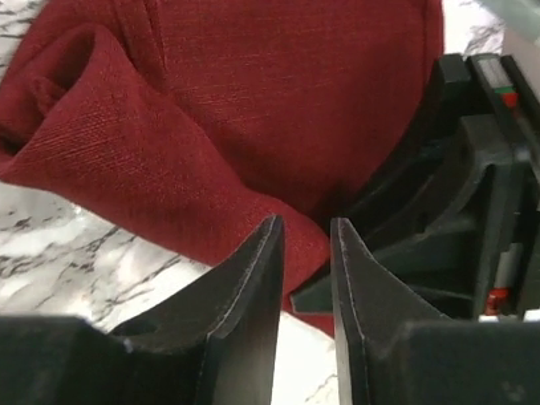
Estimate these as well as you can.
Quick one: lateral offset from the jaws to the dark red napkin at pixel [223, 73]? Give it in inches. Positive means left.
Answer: 1.4
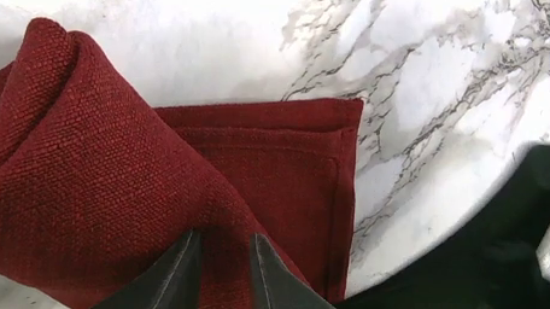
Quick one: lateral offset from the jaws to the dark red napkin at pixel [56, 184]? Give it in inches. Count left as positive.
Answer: 1.5
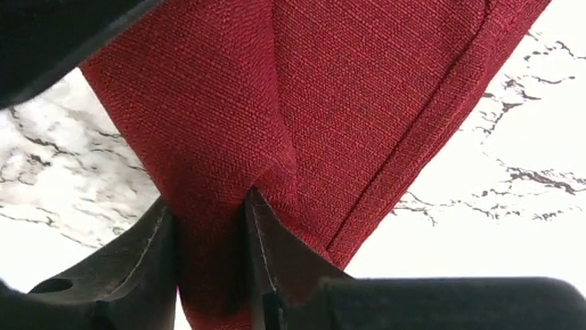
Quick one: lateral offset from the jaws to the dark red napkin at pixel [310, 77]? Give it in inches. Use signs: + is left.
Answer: -1.3
